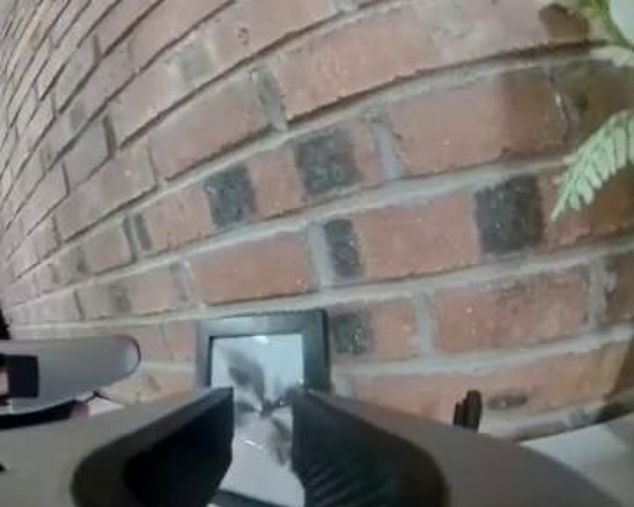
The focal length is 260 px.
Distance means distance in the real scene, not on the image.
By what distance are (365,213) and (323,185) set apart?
0.032 metres

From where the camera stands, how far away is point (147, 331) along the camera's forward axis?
0.249m

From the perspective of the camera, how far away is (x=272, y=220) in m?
0.184

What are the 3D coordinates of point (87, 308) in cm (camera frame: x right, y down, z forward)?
(-31.9, 7.8, 28.3)

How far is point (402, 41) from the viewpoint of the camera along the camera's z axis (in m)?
0.137

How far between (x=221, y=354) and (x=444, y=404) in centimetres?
17.4

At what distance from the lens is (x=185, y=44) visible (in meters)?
0.170

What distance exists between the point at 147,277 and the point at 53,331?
37.4 cm

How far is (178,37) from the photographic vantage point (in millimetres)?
169

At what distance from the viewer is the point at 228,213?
0.192 m

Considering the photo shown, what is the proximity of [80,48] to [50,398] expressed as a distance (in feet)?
1.261

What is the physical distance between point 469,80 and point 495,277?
116 millimetres

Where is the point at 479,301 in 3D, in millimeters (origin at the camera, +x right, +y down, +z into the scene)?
(103, 29, 158)

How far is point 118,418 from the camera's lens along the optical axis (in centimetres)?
5.4

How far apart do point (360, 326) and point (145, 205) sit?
0.705 feet

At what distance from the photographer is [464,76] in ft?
0.440

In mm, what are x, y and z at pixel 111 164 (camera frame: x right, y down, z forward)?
(-206, -95, 215)

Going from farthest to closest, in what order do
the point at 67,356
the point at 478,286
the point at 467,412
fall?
the point at 478,286 > the point at 467,412 > the point at 67,356

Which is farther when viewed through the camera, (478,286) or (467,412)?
(478,286)

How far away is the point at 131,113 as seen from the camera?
197mm

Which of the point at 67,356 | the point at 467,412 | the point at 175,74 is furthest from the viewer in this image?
the point at 175,74

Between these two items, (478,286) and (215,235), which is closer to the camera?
(478,286)

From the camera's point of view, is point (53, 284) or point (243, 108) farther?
point (53, 284)
